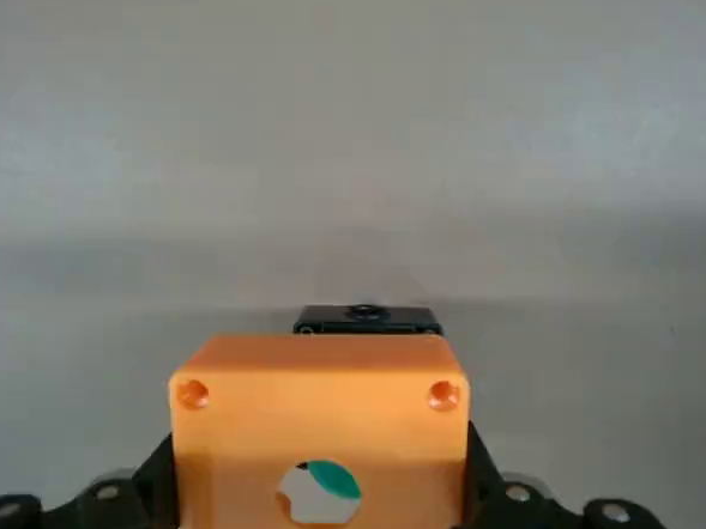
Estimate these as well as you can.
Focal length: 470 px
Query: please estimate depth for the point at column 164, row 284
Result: Roughly 24.6 cm.
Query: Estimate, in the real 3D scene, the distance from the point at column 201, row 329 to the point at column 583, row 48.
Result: Roughly 23.9 cm.
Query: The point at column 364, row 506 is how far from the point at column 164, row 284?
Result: Roughly 17.3 cm.
